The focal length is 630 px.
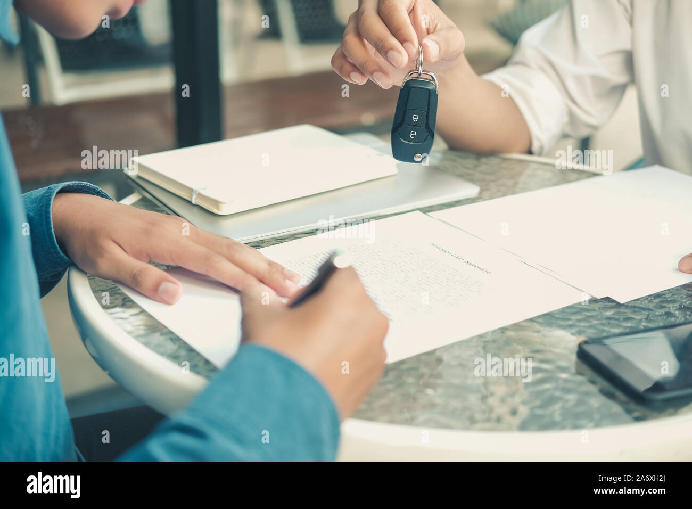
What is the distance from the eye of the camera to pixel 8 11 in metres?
0.46

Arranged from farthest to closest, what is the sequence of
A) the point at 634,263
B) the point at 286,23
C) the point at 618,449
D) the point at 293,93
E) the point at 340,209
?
the point at 286,23
the point at 293,93
the point at 340,209
the point at 634,263
the point at 618,449

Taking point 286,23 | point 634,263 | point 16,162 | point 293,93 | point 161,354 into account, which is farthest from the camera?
point 286,23

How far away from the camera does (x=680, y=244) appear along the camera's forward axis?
65 centimetres

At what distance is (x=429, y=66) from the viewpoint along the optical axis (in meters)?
0.94

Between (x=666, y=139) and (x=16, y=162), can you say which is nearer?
(x=666, y=139)

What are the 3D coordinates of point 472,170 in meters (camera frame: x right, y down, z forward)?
(0.18, -0.12, 0.91)

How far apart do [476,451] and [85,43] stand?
84.1 inches

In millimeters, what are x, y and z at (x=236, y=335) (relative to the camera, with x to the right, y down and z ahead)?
(-83, 62, 479)

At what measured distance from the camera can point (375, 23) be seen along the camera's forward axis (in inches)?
29.9

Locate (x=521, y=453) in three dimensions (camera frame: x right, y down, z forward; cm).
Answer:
(11, 12, 38)

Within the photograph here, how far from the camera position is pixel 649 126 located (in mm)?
1089

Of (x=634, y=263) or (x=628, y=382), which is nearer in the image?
(x=628, y=382)

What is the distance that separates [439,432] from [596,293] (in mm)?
241

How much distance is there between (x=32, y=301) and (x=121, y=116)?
1619 millimetres

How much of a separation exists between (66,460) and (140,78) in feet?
7.68

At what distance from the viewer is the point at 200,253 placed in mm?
564

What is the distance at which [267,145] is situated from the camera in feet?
2.89

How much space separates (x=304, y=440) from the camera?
0.35m

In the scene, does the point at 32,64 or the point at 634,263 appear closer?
the point at 634,263

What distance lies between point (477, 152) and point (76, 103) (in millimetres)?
1512

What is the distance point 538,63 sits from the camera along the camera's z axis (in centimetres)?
110

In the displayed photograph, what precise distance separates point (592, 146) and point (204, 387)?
217cm
